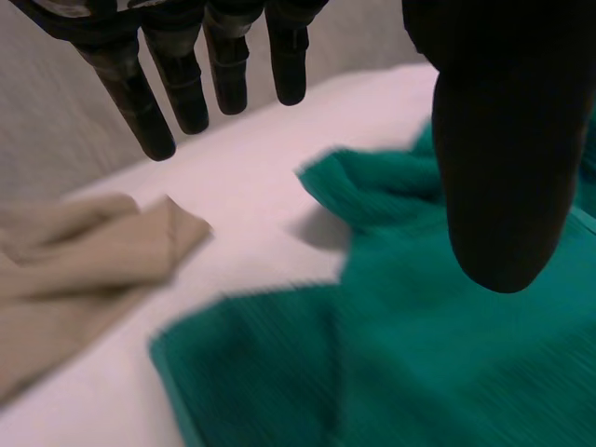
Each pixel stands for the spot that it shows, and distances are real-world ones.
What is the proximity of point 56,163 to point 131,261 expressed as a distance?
45.1 centimetres

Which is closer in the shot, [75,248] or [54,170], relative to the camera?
[75,248]

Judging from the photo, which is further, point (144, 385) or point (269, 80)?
point (269, 80)

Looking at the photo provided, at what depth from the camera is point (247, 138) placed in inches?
25.88

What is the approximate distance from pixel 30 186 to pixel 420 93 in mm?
681

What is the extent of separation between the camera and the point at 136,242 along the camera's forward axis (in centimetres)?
34.5

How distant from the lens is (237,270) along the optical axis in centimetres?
30.8

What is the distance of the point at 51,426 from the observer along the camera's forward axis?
8.46 inches

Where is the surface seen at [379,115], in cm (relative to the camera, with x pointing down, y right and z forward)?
(-17.3, 12.6, 57.0)

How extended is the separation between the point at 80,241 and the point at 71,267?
5.1 cm

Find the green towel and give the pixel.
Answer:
[419, 373]

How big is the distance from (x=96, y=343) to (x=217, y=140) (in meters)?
0.501

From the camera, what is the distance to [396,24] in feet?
3.536

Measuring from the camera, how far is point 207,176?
0.528 m

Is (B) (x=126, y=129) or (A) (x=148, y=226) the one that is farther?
(B) (x=126, y=129)

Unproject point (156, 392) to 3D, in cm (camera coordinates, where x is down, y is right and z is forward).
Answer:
(10.1, -8.6, 22.1)

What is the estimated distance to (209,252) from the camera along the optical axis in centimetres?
34.2

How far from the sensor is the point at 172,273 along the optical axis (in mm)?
316
